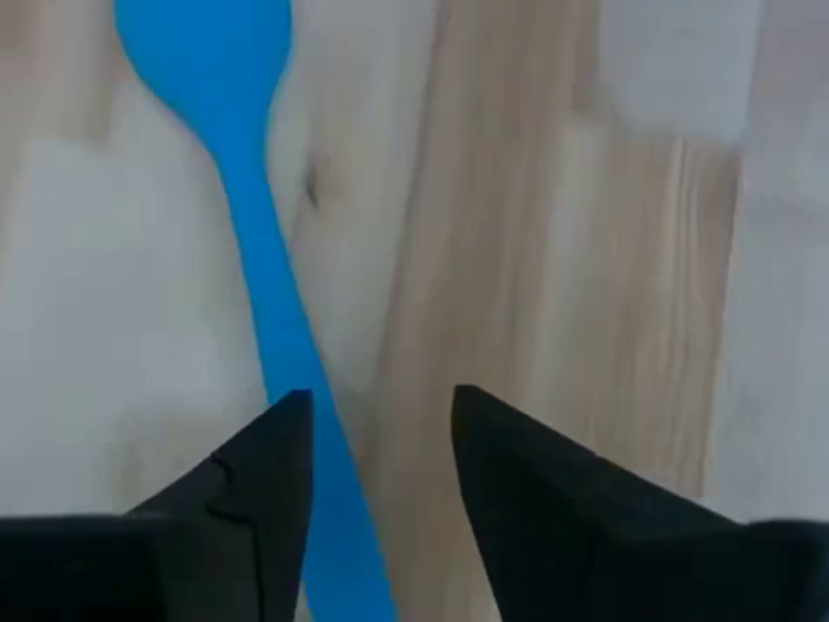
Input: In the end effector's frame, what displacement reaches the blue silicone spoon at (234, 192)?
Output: The fingertips need to go 1.4 inches left, 1.5 inches up and 1.7 inches forward.
